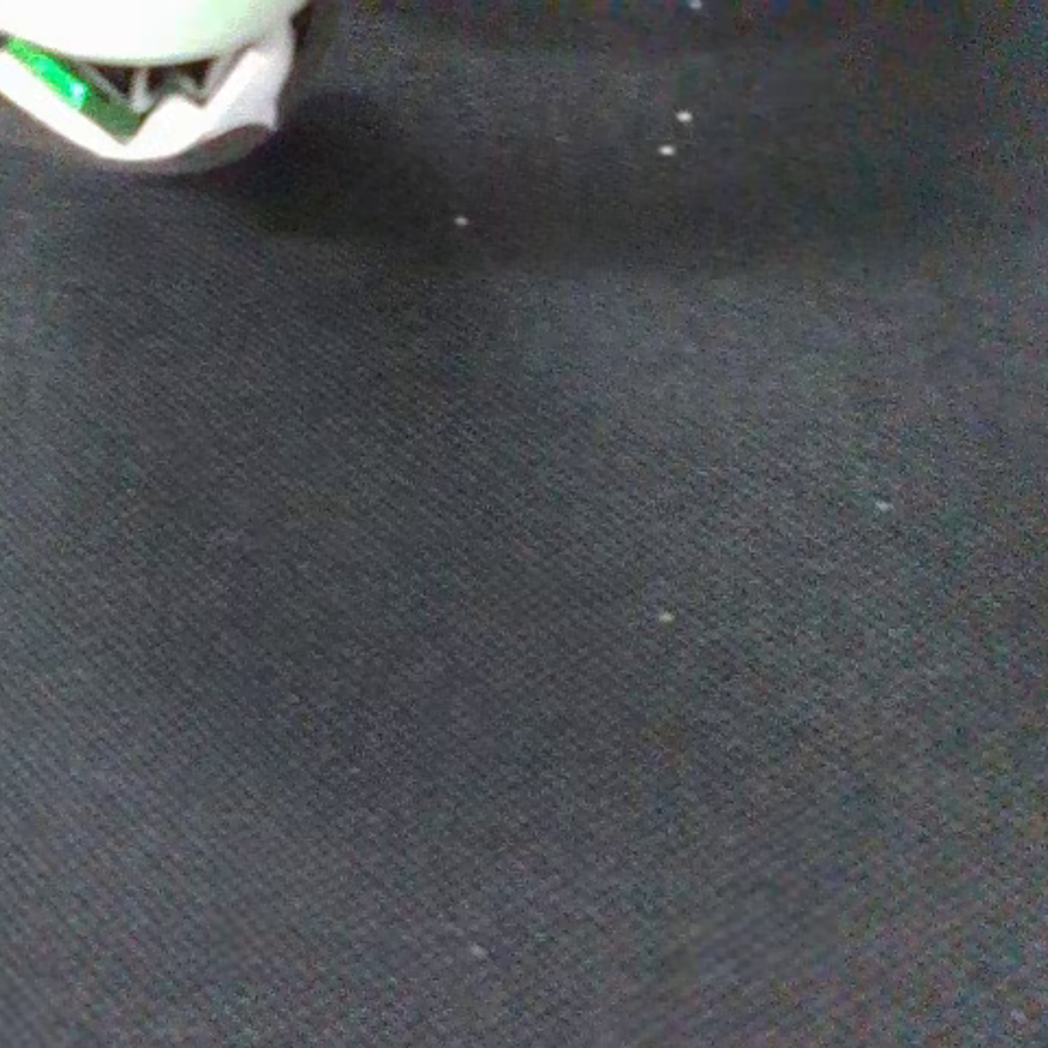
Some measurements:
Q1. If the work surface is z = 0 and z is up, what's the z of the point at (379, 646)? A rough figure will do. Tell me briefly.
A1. It's 0 inches up.

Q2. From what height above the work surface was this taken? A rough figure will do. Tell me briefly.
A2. It's 3 inches up.

